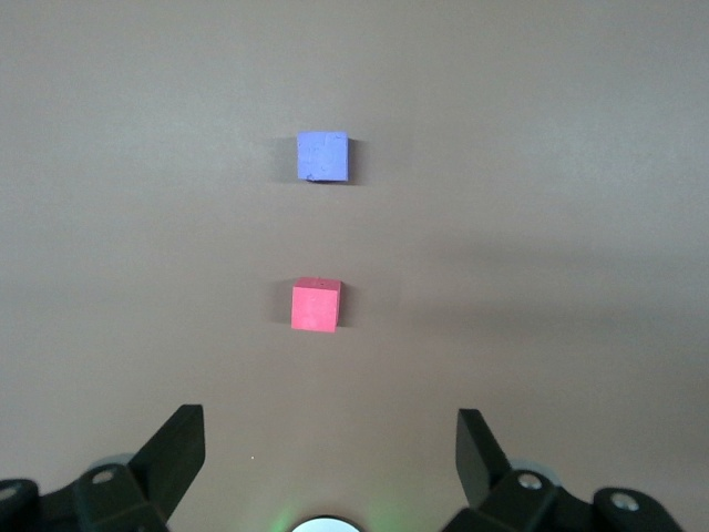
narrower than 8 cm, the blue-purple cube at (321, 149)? yes
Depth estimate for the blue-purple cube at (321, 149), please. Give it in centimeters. In this image, the depth of the blue-purple cube at (321, 149) is roughly 53.7 cm.
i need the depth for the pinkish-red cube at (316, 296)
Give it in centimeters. Seen from the camera, the pinkish-red cube at (316, 296) lies at a depth of 57.4 cm.
